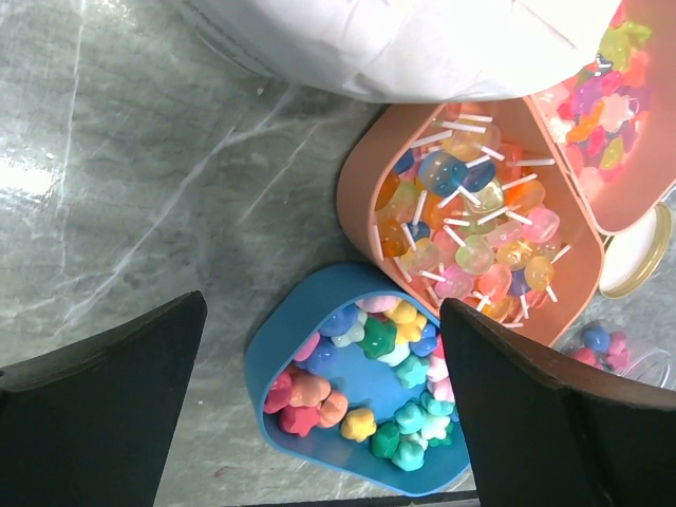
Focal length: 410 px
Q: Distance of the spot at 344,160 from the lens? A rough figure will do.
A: 21 centimeters
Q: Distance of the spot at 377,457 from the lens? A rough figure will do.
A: 28 centimeters
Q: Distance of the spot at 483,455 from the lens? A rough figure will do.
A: 11 centimeters
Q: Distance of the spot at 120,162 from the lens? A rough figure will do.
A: 17 centimeters
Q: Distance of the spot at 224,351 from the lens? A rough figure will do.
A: 22 centimeters
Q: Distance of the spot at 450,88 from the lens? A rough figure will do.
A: 9 centimeters
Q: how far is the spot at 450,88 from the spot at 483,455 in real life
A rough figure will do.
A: 9 centimeters
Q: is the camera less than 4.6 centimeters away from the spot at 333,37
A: Nope
